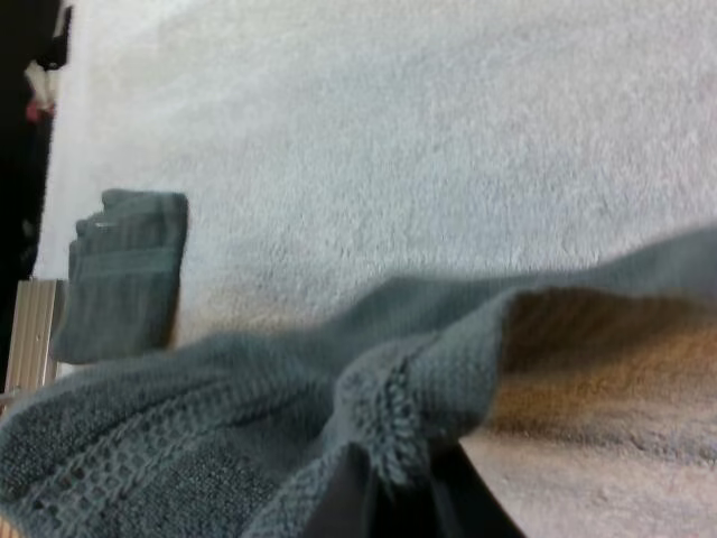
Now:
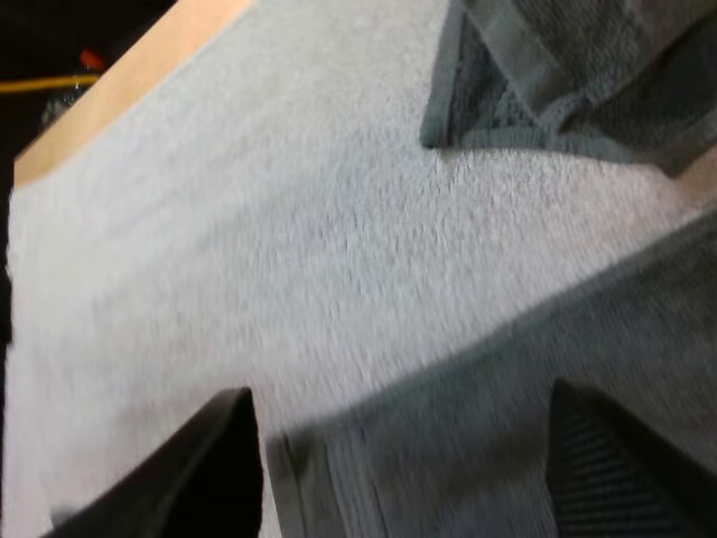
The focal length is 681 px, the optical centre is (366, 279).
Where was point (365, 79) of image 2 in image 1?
out of view
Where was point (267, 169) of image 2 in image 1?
out of view
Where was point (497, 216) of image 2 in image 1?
out of view
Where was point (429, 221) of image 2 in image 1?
out of view
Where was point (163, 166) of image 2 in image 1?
out of view
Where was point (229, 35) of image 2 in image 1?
out of view
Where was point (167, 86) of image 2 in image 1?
out of view
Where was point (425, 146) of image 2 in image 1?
out of view
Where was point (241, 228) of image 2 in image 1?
out of view
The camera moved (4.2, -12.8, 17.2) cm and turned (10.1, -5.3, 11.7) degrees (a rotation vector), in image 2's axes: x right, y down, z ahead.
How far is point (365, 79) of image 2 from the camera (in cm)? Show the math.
Same point in image 1: out of view, so can't triangulate
Depth by eye ≈ 34.2 cm
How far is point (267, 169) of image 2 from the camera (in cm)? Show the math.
Same point in image 1: out of view, so can't triangulate
Depth by eye ≈ 39.1 cm
